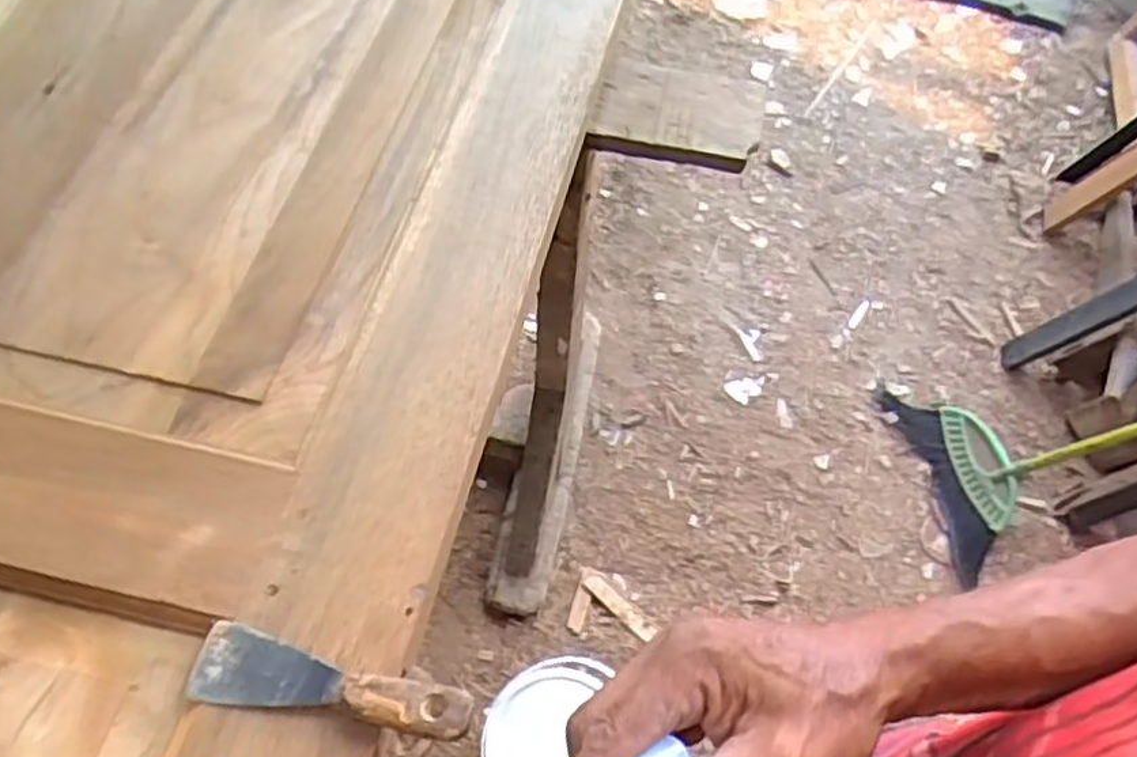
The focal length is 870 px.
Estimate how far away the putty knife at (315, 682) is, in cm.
49.9
